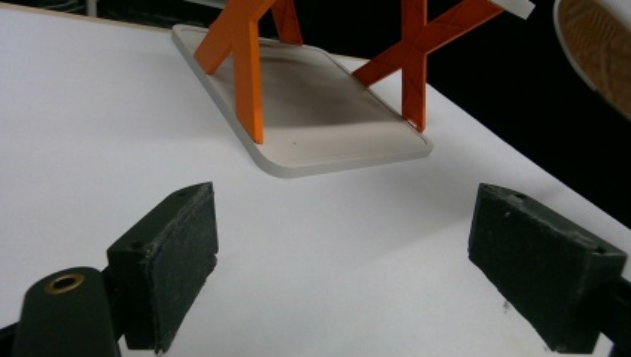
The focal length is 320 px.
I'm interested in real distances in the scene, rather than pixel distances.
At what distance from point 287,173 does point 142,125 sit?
0.115 metres

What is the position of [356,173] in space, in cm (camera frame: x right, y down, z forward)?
(3.8, -0.5, 30.1)

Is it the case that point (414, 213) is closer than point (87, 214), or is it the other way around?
point (87, 214)

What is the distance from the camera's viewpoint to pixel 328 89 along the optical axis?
405 millimetres

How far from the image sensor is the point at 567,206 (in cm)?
43.9

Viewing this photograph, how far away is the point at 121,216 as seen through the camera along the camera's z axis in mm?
179

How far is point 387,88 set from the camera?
529mm

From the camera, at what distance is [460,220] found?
308 millimetres

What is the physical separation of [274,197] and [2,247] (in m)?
0.145

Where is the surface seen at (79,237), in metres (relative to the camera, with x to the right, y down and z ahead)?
(-0.119, 0.029, 0.161)

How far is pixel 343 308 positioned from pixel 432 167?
23.8cm

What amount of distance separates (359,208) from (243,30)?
0.167 metres

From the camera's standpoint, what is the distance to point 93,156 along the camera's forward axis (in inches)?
7.94

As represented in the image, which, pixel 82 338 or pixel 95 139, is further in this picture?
pixel 95 139

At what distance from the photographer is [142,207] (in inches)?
7.40

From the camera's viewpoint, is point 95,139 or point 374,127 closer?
point 95,139

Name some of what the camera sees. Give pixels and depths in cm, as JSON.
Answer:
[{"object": "grey base plate", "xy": [335, 127], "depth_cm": 33.7}]

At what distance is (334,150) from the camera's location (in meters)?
0.301
